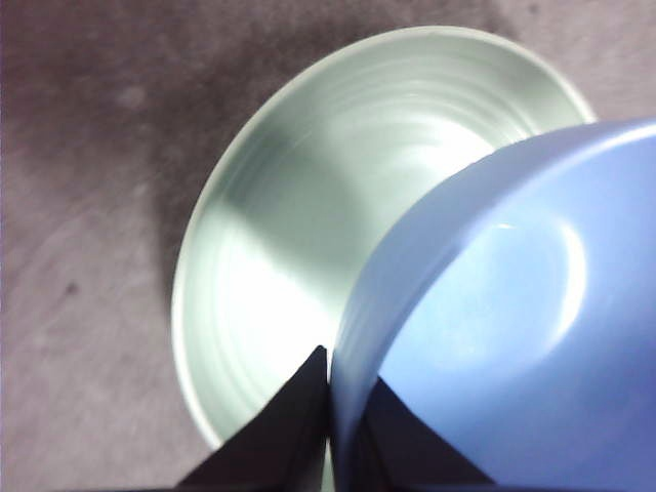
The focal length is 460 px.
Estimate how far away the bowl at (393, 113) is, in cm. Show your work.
Physical size ≈ 16.6 cm
Edges: (172, 335), (508, 41)
Size in the image = sqrt((508 - 172)^2 + (335 - 41)^2) = 446 px
Distance from the camera = focal length * physical size / size in the image = 460 * 16.6 / 446 = 17.1 cm
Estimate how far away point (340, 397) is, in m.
0.089
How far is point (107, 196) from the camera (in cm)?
16.3
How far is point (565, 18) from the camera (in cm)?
20.8
